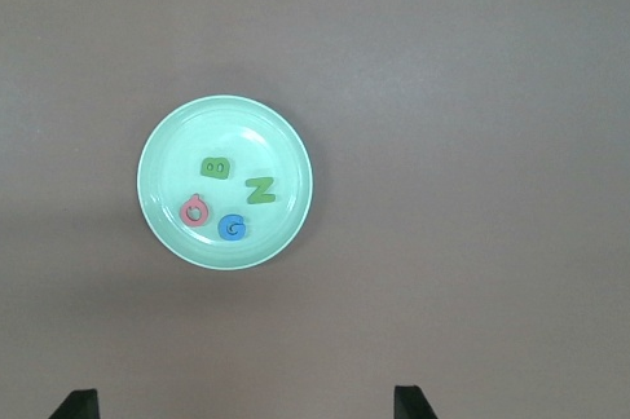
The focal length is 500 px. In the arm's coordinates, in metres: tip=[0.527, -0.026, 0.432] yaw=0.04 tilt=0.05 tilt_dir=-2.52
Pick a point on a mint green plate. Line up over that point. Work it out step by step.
Mint green plate: pixel (223, 180)
Where the gripper would land: (281, 212)
Offset right in the image ~ -0.069 m
Offset up in the image ~ 0.039 m
Image right, in the arm's axes = (cos(yaw), sin(yaw)) = (cos(0.04), sin(0.04)) = (0.999, 0.040)
Image up, in the arm's axes = (-sin(yaw), cos(yaw)) = (-0.040, 0.999)
Move = offset right * image right + offset up * image up = -0.069 * (0.999, 0.040) + 0.039 * (-0.040, 0.999) = (-0.070, 0.036) m
New position = tip + move = (0.527, -0.026) + (-0.070, 0.036) = (0.457, 0.010) m
Length of the move = sqrt((-0.070)**2 + 0.036**2) = 0.079 m
Lined up already (within 0.02 m)? 0.079 >= 0.02, so no
